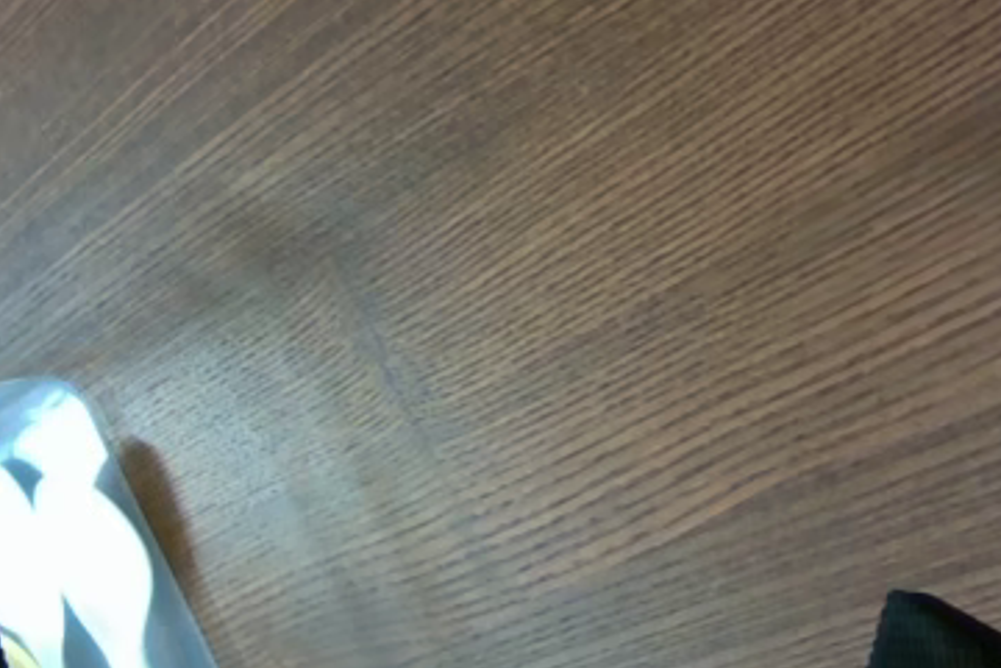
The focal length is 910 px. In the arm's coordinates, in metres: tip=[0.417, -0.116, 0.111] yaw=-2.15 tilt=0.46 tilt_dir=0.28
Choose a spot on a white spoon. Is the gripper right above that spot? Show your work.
White spoon: at (87, 530)
Going straight down, the gripper lands at: (623, 385)
Gap right in the picture ≈ -0.153 m
Gap up in the picture ≈ -0.056 m
Picture right, in the arm's axes = (cos(yaw), sin(yaw)) = (cos(-2.15), sin(-2.15)) = (-0.547, -0.837)
Picture up, in the arm's axes = (-sin(yaw), cos(yaw)) = (0.837, -0.547)
Move = gap right · picture right + gap up · picture up = -0.153 · (-0.547, -0.837) + (-0.056) · (0.837, -0.547) = (0.037, 0.159) m
New position = tip + move = (0.417, -0.116) + (0.037, 0.159) = (0.454, 0.043) m
Distance to move = √(0.037² + 0.159²) = 0.163 m
Lined up (within 0.02 m)? 0.163 ≥ 0.02, so no
